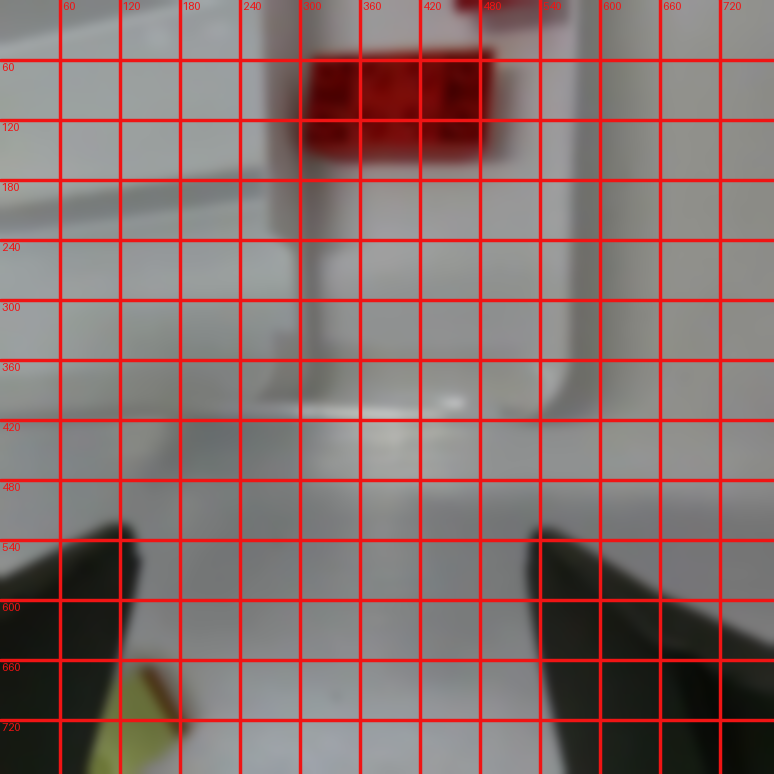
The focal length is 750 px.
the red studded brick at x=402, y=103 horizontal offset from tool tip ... right: 20 mm
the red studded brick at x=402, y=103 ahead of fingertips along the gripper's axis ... 165 mm
